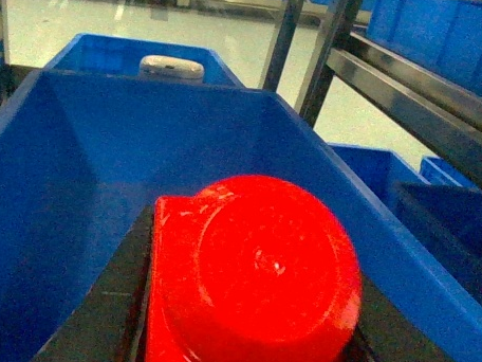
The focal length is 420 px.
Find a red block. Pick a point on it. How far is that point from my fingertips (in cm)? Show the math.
Where the fingertips would meet: pixel (221, 219), depth ≈ 10.1 cm
Red block: pixel (251, 273), depth ≈ 6.3 cm
Forward = object depth − fingertip depth = 6.3 − 10.1 = -3.8 cm
Right of the fingertips ≈ 0.1 cm
Down from the fingertips ≈ 0.0 cm
Distance = √(forward² + right² + down²) = √((-3.8)² + 0.1² + 0.0²) = 3.8 cm
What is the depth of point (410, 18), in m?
0.93
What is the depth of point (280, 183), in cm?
7.4
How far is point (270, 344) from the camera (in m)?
0.06
